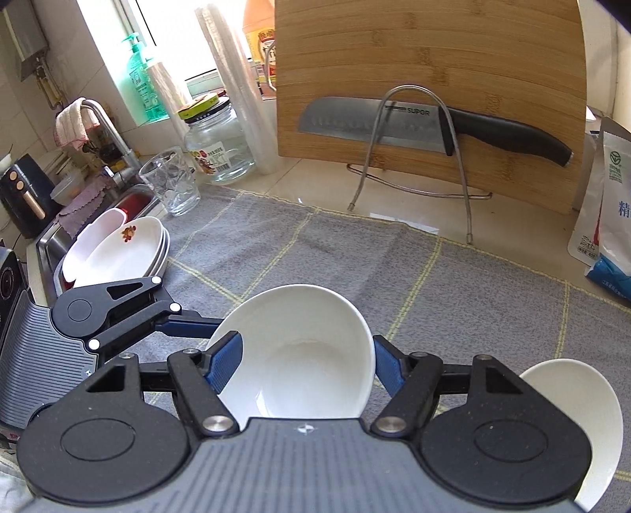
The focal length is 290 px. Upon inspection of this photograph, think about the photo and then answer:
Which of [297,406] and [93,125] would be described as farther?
[93,125]

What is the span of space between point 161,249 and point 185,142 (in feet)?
0.735

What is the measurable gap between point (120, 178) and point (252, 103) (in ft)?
1.480

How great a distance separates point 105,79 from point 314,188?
2.593 ft

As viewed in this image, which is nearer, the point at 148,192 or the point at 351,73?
the point at 351,73

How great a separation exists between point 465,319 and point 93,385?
25.2cm

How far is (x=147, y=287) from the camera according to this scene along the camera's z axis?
18.5 cm

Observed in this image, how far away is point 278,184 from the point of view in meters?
0.434

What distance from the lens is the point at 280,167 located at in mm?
462

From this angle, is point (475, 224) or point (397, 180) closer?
point (475, 224)

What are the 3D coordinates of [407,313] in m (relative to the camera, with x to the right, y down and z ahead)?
(0.089, 0.037, 0.241)

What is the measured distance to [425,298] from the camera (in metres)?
0.244

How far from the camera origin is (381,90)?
0.827ft

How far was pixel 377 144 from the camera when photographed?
0.283 meters

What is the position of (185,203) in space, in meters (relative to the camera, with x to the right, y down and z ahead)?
(-0.195, -0.109, 0.443)

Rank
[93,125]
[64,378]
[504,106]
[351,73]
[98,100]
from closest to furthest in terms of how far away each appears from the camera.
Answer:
[64,378], [504,106], [351,73], [93,125], [98,100]

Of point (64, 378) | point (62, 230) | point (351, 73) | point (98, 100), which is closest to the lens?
point (64, 378)

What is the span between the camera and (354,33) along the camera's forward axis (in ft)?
0.768

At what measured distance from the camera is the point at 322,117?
0.303 m

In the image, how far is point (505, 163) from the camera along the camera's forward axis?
211 mm

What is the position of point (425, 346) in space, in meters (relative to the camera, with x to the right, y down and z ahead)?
(0.097, 0.061, 0.217)

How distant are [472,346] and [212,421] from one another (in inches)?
8.56

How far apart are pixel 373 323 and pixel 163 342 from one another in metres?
0.220
